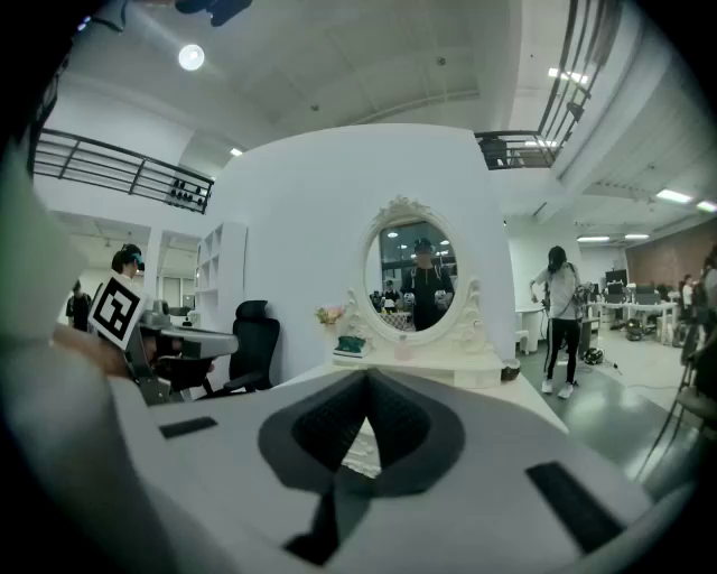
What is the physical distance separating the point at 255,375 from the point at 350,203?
114.4 cm

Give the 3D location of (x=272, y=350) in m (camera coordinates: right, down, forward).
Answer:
(-0.654, 0.472, 1.103)

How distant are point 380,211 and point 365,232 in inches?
5.22

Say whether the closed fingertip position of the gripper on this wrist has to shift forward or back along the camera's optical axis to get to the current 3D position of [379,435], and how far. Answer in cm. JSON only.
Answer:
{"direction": "back", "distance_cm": 2.4}

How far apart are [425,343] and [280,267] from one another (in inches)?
42.93

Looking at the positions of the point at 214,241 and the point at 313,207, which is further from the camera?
the point at 214,241

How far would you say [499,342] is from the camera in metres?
0.594

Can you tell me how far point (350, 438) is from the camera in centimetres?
8.1

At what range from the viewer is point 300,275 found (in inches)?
42.77

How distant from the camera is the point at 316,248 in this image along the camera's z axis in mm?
1039

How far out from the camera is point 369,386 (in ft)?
0.320

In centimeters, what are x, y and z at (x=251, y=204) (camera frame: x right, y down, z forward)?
(-120.5, -87.8, 154.0)

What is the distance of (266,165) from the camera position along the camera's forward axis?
1527mm

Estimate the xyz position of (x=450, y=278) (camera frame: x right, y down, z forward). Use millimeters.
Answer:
(405, -32, 725)

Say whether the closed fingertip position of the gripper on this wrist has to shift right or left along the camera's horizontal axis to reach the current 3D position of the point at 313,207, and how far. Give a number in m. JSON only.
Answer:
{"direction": "left", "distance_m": 0.336}

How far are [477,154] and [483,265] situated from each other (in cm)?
61.3

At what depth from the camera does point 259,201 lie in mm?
1467

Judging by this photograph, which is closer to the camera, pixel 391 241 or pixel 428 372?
pixel 428 372

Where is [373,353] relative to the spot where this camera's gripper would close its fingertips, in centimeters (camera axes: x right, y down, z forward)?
(6.0, 27.9, 68.0)

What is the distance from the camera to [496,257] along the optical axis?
620 mm

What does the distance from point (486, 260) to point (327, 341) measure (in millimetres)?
869

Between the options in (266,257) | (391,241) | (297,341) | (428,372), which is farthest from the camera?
(266,257)

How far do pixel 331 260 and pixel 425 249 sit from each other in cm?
52.8

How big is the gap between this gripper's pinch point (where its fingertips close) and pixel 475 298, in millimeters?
712

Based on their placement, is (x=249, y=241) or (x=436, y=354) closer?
(x=436, y=354)

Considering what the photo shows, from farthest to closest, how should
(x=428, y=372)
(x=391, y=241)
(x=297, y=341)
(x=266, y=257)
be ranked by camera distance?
(x=266, y=257) > (x=297, y=341) > (x=391, y=241) > (x=428, y=372)

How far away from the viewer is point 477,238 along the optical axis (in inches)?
25.82
